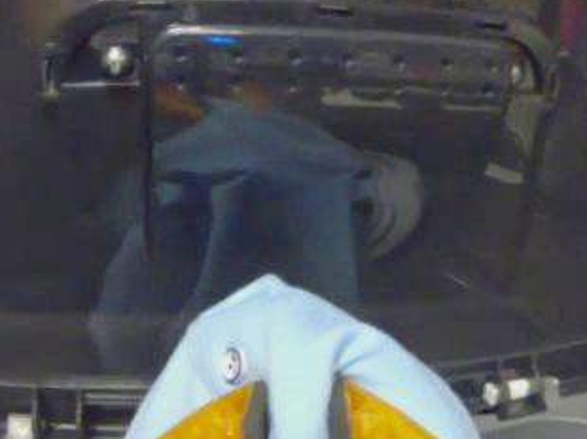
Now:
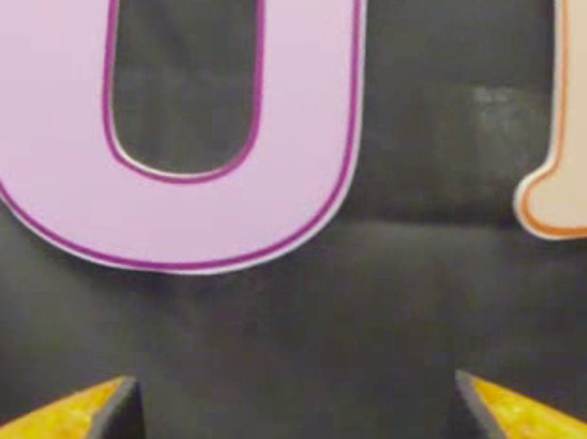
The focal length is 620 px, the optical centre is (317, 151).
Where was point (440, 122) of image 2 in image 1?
out of view
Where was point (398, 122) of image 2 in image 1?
out of view
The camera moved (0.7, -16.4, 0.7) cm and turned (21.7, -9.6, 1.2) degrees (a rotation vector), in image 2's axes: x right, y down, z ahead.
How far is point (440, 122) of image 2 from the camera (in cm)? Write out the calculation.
Same point in image 1: out of view, so can't triangulate
Depth by eye ≈ 39.2 cm
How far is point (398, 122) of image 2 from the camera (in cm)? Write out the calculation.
Same point in image 1: out of view, so can't triangulate
Depth by eye ≈ 39.2 cm
